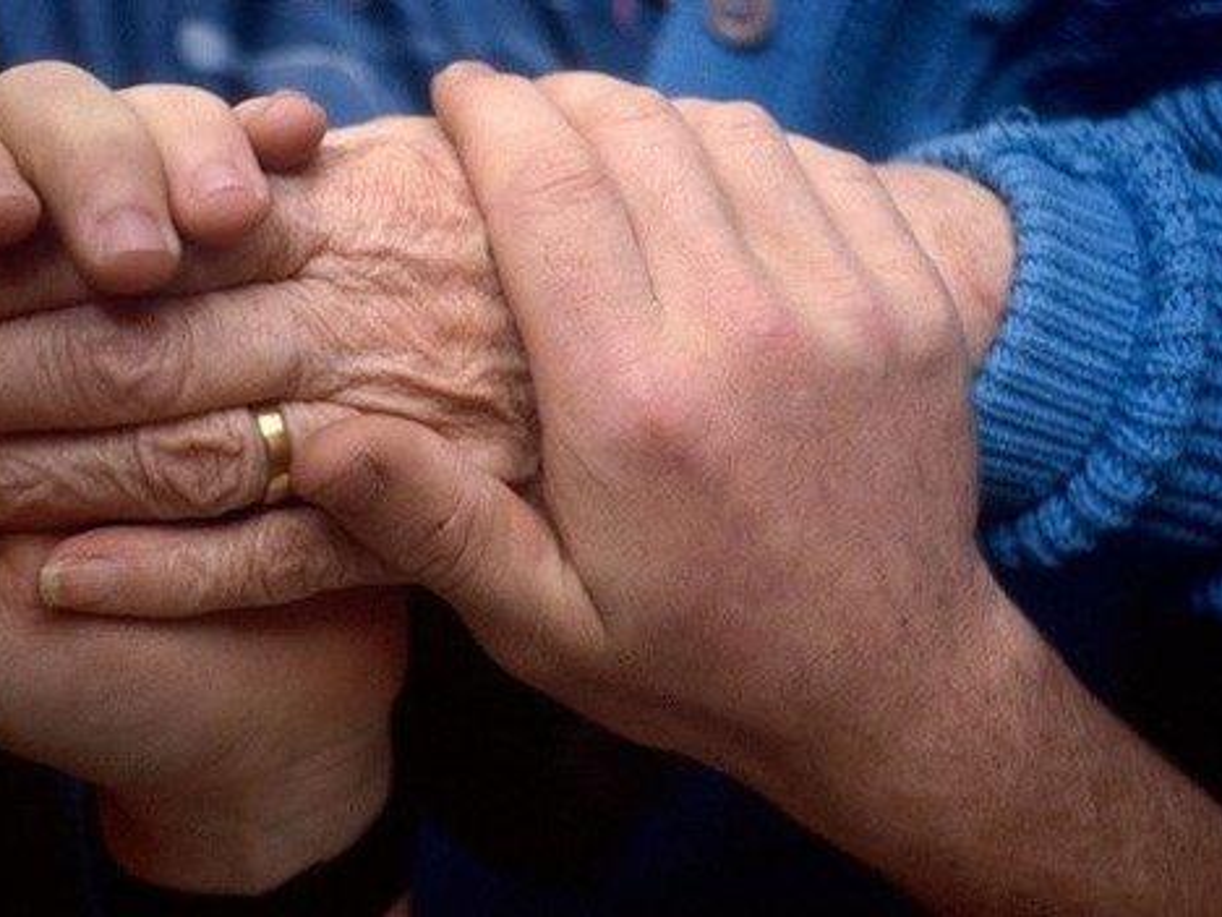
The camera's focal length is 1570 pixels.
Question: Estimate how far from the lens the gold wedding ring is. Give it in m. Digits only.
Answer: 0.301

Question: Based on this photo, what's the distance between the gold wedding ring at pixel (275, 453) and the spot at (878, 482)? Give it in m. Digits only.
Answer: 0.115

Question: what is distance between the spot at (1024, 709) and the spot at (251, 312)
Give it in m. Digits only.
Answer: 0.173

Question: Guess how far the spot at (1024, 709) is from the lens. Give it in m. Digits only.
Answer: 0.316

